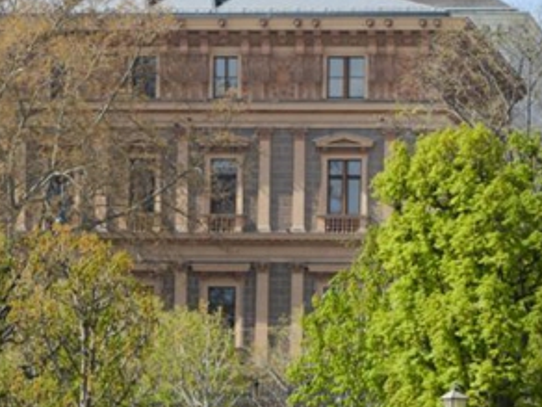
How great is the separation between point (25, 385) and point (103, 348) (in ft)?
7.26

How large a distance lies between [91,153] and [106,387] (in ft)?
59.2

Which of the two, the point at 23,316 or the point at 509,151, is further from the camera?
the point at 509,151

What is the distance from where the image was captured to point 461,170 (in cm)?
5268

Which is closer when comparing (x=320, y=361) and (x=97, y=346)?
(x=97, y=346)

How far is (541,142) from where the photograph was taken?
175ft

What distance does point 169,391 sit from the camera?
2788 inches

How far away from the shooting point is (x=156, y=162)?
6990 cm

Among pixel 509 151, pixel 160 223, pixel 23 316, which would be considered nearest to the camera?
pixel 23 316

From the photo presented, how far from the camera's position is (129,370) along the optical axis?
165 ft

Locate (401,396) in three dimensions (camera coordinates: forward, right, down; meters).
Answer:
(51.65, 2.79, 4.12)

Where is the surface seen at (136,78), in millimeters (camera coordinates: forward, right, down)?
(74662, -4145, -3828)

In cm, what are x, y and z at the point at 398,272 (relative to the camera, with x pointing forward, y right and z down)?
(5339, 280, 151)

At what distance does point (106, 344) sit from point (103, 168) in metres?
18.1

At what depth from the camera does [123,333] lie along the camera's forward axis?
4848 cm

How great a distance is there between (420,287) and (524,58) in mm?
14969

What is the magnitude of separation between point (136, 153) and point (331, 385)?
13.1m

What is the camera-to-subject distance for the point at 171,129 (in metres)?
78.3

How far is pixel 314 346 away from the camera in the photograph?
198ft

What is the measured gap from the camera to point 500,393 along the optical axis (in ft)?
166

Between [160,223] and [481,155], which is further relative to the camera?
[160,223]

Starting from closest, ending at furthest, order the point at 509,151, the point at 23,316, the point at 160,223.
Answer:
the point at 23,316 → the point at 509,151 → the point at 160,223

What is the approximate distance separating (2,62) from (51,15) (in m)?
2.66
